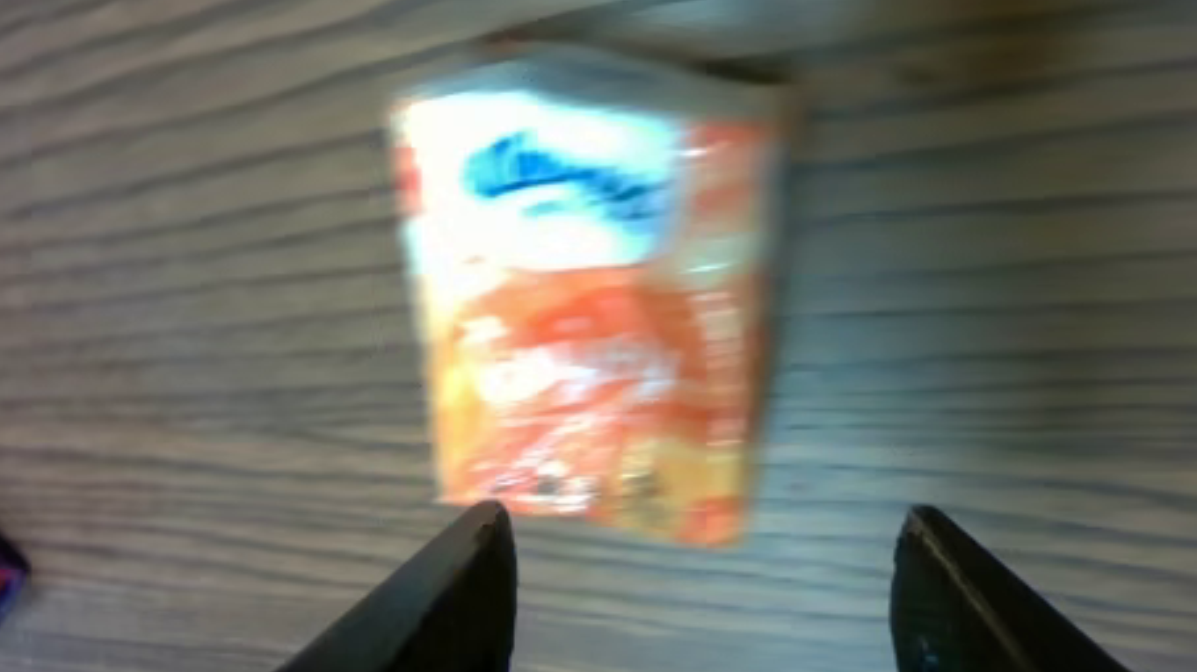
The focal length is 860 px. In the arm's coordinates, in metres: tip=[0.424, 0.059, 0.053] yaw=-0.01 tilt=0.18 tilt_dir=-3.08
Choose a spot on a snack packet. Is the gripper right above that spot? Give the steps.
Snack packet: pixel (586, 159)
Spot straight below the gripper: (737, 389)
Gap right in the picture ≈ -0.020 m
Gap up in the picture ≈ 0.035 m
Picture right, in the arm's axes = (cos(yaw), sin(yaw)) = (cos(-0.01), sin(-0.01)) = (1.000, -0.010)
Picture up, in the arm's axes = (-sin(yaw), cos(yaw)) = (0.010, 1.000)
Move = gap right × picture right + gap up × picture up = -0.020 × (1.000, -0.010) + 0.035 × (0.010, 1.000) = (-0.020, 0.035) m
New position = tip + move = (0.424, 0.059) + (-0.020, 0.035) = (0.404, 0.094) m
Length of the move = √((-0.020)² + 0.035²) = 0.040 m
Lined up (within 0.02 m)? 0.040 ≥ 0.02, so no
